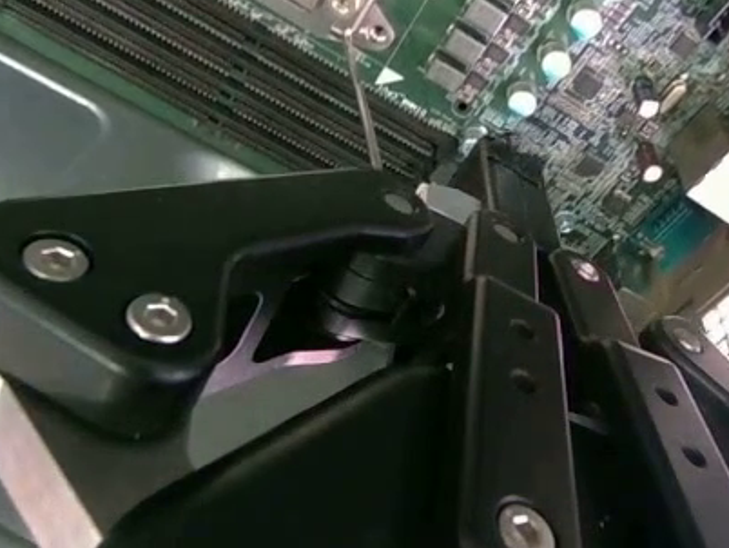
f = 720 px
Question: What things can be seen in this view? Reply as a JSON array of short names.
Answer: ["green circuit board", "row of long dark slots", "black robotic gripper", "silver hex-socket screws", "thin metal rod", "small cylindrical components", "grey metal surface"]

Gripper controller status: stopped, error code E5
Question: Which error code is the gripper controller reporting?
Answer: E5

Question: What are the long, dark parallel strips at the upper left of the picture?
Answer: Memory slots on a circuit board

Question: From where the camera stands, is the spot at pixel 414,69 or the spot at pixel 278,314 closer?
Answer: spot at pixel 278,314

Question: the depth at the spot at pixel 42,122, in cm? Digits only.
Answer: 21.2

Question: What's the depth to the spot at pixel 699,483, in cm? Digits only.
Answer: 7.7

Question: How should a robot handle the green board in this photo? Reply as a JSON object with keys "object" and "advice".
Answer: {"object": "green circuit board", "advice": "Hold it by the edges, guard against static, and avoid pressing on or knocking the small components."}

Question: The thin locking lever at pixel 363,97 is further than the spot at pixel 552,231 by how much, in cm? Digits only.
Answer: 7.6

